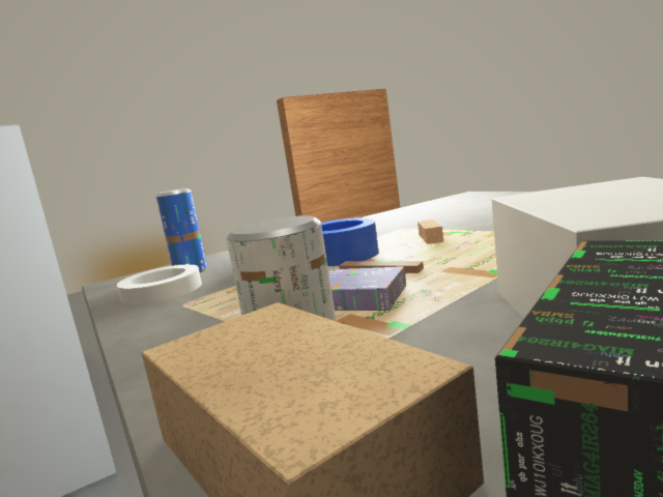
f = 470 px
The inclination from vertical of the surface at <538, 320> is 90°.
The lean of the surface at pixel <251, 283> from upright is 0°.
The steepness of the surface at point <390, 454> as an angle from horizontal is 90°.
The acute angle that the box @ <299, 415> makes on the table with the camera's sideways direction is 52°.
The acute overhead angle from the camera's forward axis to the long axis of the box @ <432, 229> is 3°.
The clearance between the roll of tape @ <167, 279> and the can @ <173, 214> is 18 millimetres.
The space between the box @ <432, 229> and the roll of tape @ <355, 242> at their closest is 72 millimetres.
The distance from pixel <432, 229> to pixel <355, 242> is 127 millimetres.
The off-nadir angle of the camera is 78°.
